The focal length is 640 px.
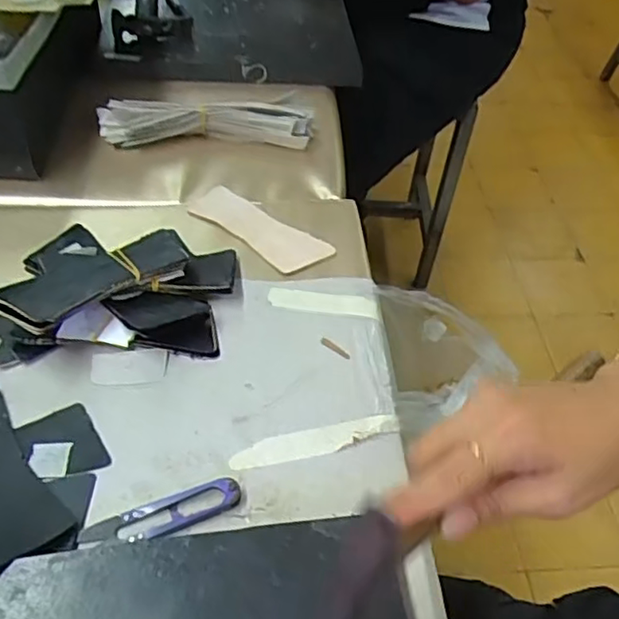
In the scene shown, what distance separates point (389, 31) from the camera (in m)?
1.012

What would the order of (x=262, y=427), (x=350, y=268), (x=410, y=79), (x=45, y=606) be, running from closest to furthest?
(x=45, y=606) < (x=262, y=427) < (x=350, y=268) < (x=410, y=79)

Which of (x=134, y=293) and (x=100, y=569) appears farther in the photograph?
(x=134, y=293)

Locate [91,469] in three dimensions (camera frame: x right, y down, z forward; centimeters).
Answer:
(-13.5, 9.9, 39.5)

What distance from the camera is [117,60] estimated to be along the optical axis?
2.291 feet

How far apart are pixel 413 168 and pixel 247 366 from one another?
1.079 m

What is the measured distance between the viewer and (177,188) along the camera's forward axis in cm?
59.0

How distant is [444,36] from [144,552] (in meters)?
0.969

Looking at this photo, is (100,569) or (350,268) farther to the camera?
(350,268)

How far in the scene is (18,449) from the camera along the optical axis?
0.401 meters

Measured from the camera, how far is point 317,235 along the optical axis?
54.9cm

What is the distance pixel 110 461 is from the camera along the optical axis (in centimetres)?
40.0

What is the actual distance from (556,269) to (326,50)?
1.095 m

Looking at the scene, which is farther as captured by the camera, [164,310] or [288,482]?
[164,310]

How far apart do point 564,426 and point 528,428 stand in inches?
0.71

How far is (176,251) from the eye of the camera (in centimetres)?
48.1

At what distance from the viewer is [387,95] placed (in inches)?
43.68

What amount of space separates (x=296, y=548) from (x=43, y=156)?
434 millimetres

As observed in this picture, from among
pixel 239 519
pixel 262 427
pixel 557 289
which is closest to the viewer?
pixel 239 519

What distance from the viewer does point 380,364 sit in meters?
0.463

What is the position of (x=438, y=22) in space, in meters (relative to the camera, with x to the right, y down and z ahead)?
(0.210, -0.466, 1.037)

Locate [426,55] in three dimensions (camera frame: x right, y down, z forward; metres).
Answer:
(0.196, -0.427, 1.073)

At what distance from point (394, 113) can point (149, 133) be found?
625 millimetres
